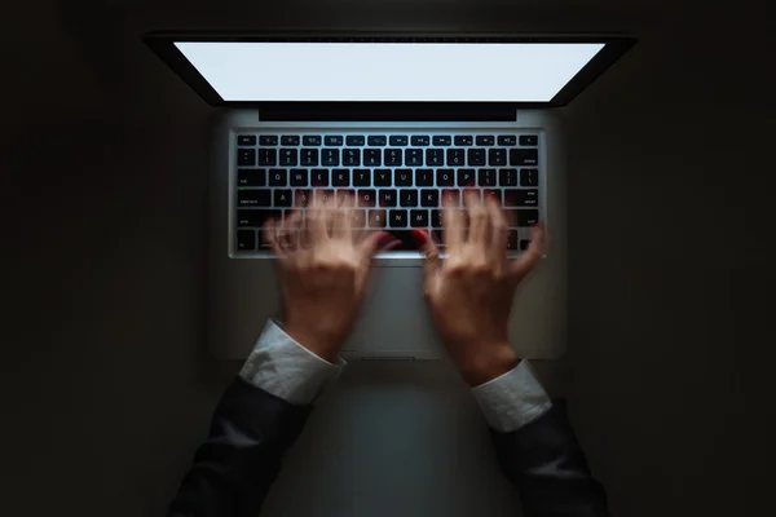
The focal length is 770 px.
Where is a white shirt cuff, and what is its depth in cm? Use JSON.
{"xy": [287, 367], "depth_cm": 62.3}
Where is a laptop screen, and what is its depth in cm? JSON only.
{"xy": [384, 69], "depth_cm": 61.3}
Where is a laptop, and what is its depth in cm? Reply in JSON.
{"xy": [386, 164], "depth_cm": 65.1}
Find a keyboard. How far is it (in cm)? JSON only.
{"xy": [383, 177], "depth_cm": 65.0}
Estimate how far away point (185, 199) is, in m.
0.680
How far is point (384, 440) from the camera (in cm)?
67.1
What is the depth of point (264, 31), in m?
0.563
